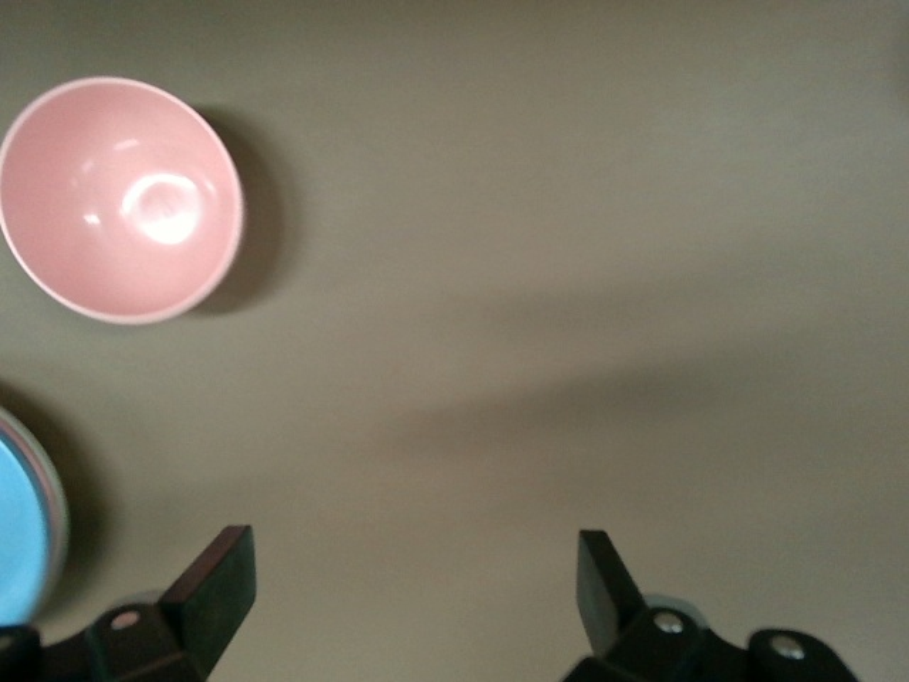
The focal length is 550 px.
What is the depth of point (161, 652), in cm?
9.6
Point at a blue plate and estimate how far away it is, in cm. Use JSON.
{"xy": [22, 533], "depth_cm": 36.0}
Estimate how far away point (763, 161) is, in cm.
37.5
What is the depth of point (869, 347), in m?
0.40
